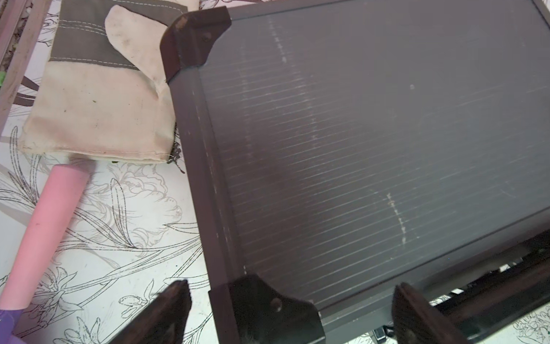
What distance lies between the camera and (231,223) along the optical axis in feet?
0.470

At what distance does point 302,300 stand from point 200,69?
144 millimetres

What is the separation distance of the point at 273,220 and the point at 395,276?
0.079 metres

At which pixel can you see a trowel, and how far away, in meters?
[49, 215], 0.209 meters

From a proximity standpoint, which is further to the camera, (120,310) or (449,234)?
(120,310)

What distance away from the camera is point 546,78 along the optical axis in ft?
0.575

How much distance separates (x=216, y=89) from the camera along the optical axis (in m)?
0.156

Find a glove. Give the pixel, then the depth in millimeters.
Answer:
(105,75), 248 millimeters

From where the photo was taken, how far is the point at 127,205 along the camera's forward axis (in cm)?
23.8

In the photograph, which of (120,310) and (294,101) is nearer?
(294,101)

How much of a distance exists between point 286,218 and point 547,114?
0.700 feet

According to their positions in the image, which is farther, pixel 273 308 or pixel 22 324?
pixel 22 324

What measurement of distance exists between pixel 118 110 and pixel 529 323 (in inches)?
17.98

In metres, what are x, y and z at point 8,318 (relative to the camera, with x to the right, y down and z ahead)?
(-0.191, 0.099, 0.197)

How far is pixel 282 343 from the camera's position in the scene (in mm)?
124

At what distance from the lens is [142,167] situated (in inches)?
9.64

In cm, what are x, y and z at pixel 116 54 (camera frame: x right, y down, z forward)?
(-15.7, -11.1, 25.0)

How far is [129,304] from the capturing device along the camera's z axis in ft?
0.739

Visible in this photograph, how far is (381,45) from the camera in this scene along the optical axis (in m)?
0.170
